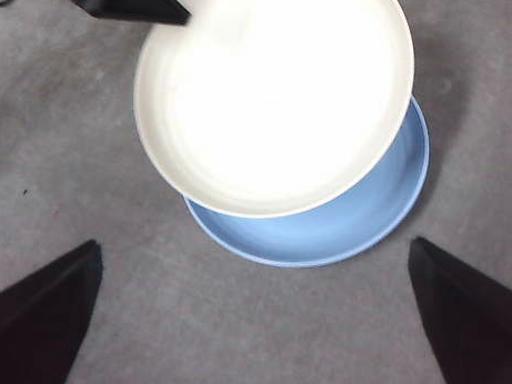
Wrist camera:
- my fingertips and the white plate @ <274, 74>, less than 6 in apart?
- No.
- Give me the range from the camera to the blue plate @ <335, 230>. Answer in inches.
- About 14.8 in.
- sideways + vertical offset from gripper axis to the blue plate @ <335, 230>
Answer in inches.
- Right 2.4 in, then down 5.1 in.
